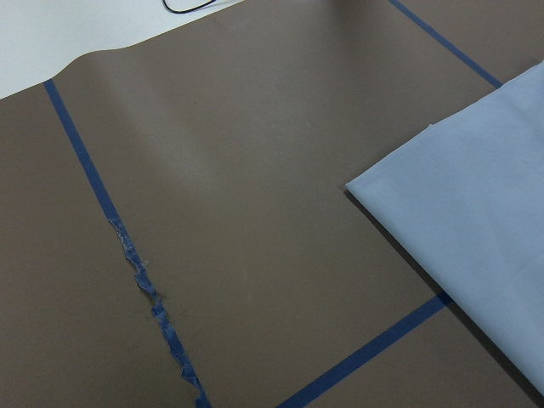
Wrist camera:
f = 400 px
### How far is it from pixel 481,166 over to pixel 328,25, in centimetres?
It comes to 23.6 centimetres.

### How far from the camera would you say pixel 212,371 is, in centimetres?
I'd estimate 28.4 centimetres.

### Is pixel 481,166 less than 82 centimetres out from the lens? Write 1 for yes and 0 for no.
1

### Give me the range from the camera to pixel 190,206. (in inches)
13.7 inches, roughly.

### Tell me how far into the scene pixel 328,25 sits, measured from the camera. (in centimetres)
Depth: 46.0 centimetres.

